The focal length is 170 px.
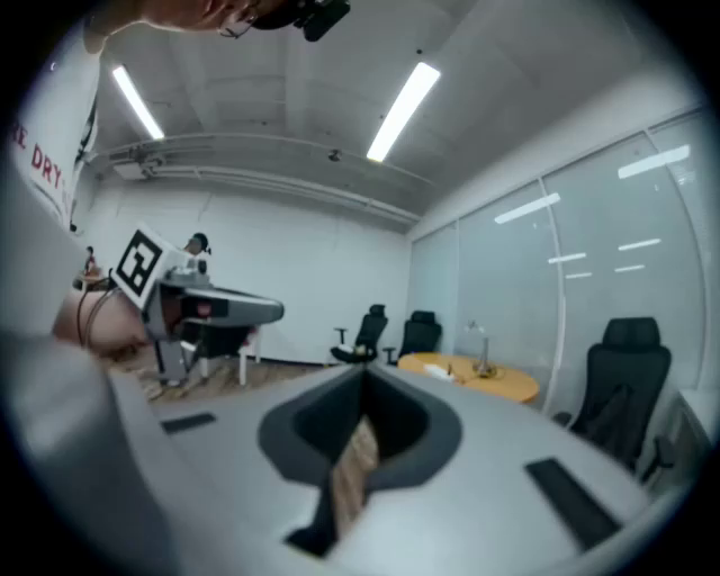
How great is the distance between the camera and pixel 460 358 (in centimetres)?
139.7

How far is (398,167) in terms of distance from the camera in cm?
267.9

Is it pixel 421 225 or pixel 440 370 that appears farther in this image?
pixel 421 225

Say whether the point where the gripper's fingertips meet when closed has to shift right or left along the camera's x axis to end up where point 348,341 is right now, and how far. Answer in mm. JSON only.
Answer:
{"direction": "left", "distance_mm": 266}

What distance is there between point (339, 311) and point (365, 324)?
48.6 centimetres

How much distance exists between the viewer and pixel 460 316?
5.798ft

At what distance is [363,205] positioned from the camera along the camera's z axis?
258.5 cm

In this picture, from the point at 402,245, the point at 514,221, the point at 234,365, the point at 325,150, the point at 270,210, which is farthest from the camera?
the point at 402,245

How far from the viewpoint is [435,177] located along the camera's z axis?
8.114 feet

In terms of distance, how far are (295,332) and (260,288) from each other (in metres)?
0.893

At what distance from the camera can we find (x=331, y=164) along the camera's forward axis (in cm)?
259.9

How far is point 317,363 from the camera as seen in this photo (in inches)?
100.50

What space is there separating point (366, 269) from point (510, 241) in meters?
2.148

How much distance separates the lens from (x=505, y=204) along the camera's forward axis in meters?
1.322

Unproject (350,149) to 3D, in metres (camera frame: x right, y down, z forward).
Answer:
(-0.223, -2.126, 2.253)

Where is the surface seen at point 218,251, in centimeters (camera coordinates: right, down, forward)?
(-241.5, -53.2, 226.6)

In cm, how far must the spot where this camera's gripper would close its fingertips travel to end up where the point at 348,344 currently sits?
280.7

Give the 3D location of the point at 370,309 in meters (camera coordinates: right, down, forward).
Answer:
(0.099, 0.425, 2.681)

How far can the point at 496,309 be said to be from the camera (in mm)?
1352

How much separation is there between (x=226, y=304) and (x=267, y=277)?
2734mm

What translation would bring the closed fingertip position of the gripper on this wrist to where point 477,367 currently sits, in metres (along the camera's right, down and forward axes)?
(0.848, 0.572, 0.938)

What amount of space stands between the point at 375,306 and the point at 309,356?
4.379ft

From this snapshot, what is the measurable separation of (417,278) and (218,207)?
12.176 ft

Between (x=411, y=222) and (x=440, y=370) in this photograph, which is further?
(x=411, y=222)

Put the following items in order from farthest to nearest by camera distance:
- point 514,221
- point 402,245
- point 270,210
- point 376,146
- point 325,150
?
1. point 402,245
2. point 270,210
3. point 325,150
4. point 376,146
5. point 514,221

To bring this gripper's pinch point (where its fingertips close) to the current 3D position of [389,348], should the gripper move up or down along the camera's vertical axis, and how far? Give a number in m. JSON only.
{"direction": "down", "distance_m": 0.769}

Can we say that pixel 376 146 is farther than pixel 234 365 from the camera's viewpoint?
No
